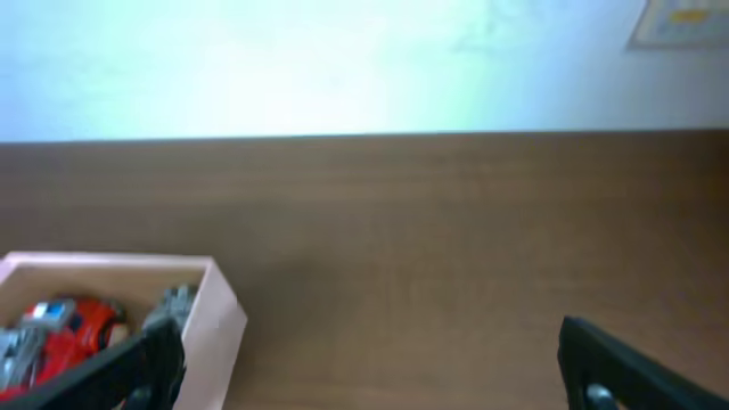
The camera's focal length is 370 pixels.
Query: right of the claw: the container near x=218, y=325? Yes or no?
Result: no
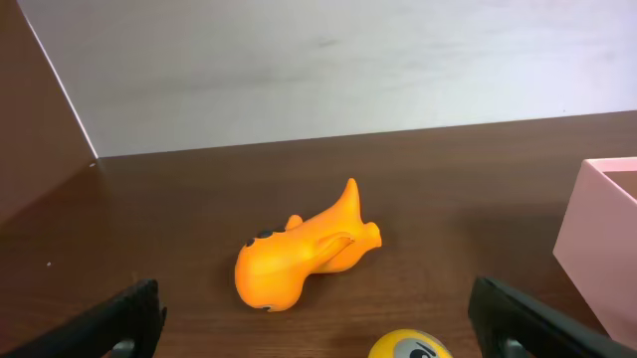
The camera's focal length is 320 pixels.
Query: right of the claw: the orange whale-like toy? Yes or no?
Result: no
